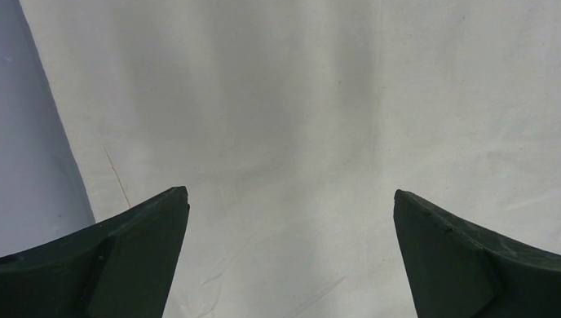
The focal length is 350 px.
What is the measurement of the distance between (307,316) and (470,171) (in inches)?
6.43

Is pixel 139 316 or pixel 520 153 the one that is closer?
pixel 139 316

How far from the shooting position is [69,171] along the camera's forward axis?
273mm

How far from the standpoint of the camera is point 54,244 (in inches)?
3.54

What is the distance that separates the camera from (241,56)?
22.1 centimetres

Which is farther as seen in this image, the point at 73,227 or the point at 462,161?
the point at 73,227

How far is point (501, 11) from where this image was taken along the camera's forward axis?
19.0 centimetres

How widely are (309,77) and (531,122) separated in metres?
0.138

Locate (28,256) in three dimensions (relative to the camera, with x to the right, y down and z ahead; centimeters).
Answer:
(-5.6, 2.1, 8.0)

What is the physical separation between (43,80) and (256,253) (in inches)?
7.70

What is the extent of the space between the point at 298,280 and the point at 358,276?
0.045m

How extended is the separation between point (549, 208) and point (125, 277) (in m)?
0.249

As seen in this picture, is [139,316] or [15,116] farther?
[15,116]

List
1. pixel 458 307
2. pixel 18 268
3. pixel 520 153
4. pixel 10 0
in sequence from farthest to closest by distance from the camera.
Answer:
pixel 10 0 > pixel 520 153 > pixel 458 307 > pixel 18 268

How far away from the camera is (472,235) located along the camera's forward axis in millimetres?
91

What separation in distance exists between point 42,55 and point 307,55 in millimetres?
182

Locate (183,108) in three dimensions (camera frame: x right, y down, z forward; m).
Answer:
(-0.065, -0.034, 0.238)

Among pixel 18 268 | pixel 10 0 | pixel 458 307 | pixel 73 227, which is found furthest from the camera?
pixel 73 227

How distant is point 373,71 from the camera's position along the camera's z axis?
0.692 ft

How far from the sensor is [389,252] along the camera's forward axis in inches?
9.75

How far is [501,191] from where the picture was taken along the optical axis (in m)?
0.221

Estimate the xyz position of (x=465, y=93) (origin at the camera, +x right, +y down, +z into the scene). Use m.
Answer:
(0.112, -0.040, 0.206)

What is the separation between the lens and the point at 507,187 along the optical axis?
0.220 meters
